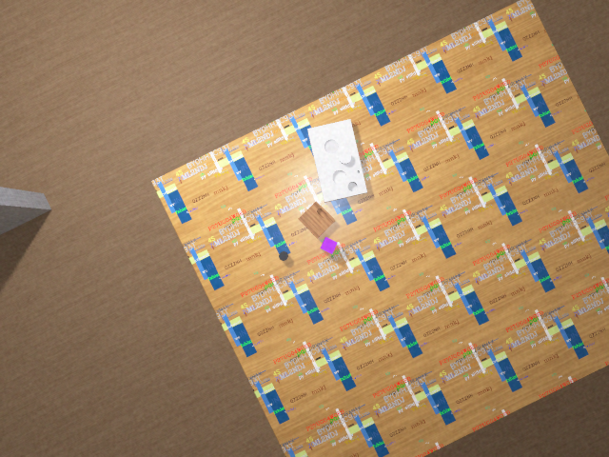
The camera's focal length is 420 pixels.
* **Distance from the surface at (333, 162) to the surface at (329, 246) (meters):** 0.225
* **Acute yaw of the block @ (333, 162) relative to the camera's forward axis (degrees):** 16
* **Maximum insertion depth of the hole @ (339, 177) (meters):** 0.007
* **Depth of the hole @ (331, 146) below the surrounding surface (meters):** 0.003
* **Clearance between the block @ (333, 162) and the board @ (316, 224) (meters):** 0.013
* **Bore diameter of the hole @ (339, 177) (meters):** 0.038
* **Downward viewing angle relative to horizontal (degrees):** 89
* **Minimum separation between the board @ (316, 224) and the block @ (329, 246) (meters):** 0.013
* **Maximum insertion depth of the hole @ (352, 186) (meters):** 0.013
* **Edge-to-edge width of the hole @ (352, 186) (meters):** 0.026
